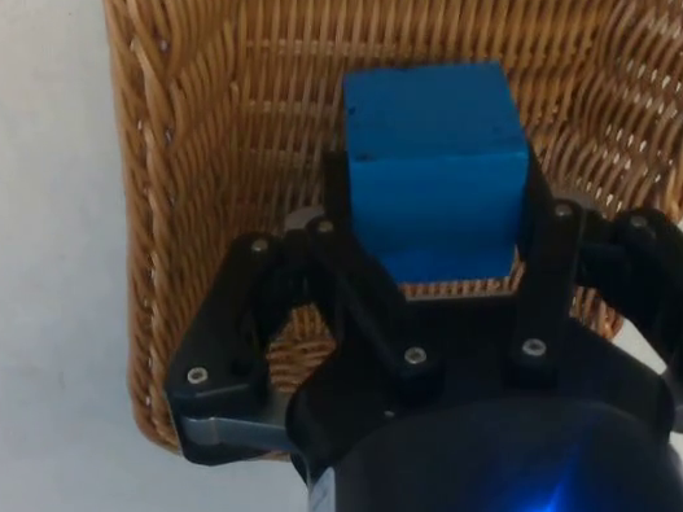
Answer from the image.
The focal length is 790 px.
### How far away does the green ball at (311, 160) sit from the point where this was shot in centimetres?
The camera can't see the green ball from here.

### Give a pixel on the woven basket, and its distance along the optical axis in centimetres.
(202, 160), 27.5 centimetres

